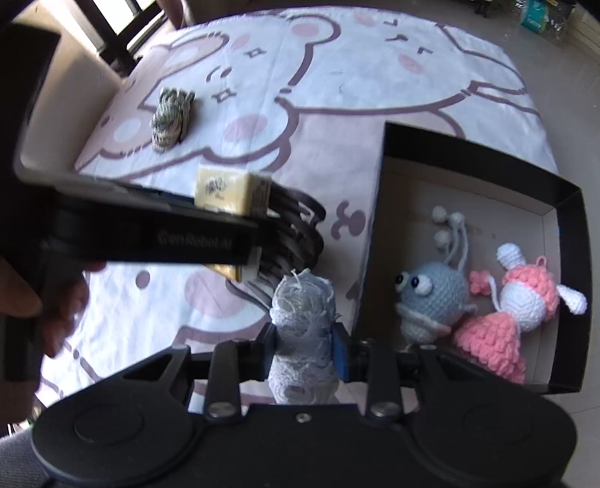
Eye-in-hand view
> checking depth order, the pink-and-white crochet doll near <518, 312> or pixel <217, 373> nearer the camera?
pixel <217, 373>
> checking depth order, the grey crochet toy near <431, 295> or pixel <245, 148> nearer the camera?
grey crochet toy near <431, 295>
> checking depth order, pixel <407, 146> or pixel <419, 115> nearer the camera?
pixel <407, 146>
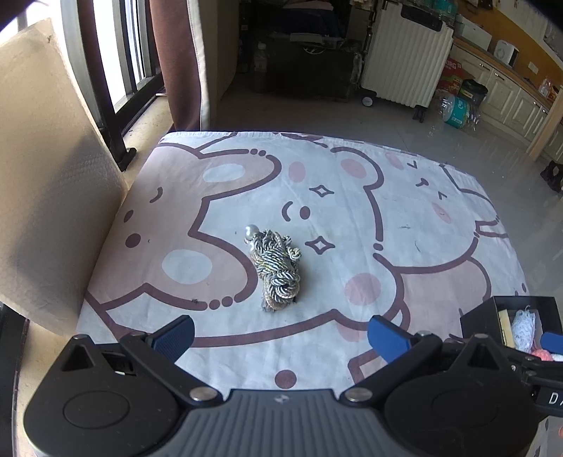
> checking depth order, pixel <182, 267> or the cloth near <352, 197> nearer the camera?
pixel <182, 267>
> checking depth order, pixel <416, 180> or pixel <88, 238> nearer the camera?
pixel <88, 238>
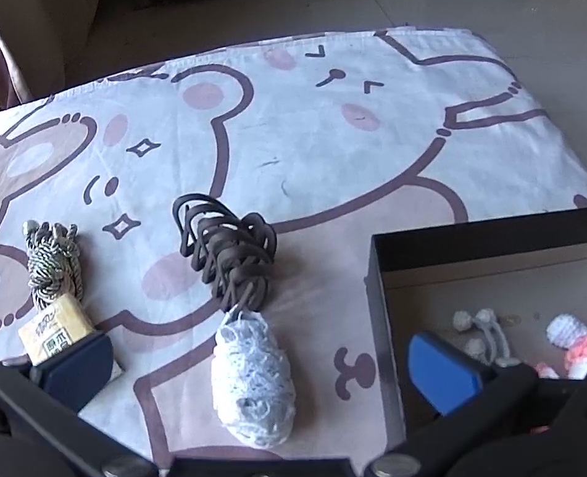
> checking depth order, the black box near <386, 252> or pixel <195, 236> nearer the camera?
black box near <386, 252>
> checking depth order, pixel <237, 394> or pixel <386, 85> nearer the camera?
pixel <237, 394>
